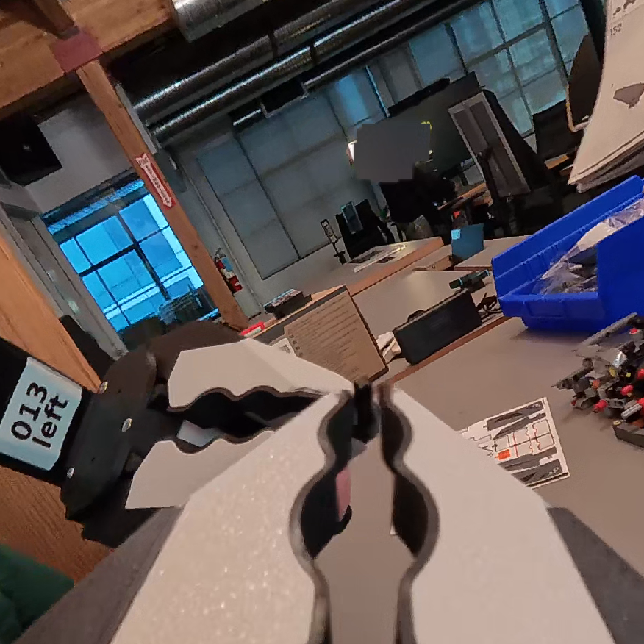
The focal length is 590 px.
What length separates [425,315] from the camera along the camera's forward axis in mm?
875

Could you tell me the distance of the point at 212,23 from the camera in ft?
16.495

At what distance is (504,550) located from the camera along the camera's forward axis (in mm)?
79

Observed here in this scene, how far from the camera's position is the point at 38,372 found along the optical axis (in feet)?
0.825

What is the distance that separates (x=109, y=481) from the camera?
22.3cm

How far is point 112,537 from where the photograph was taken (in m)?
0.209

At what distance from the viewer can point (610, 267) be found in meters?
0.600

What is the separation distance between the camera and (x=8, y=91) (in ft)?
16.996
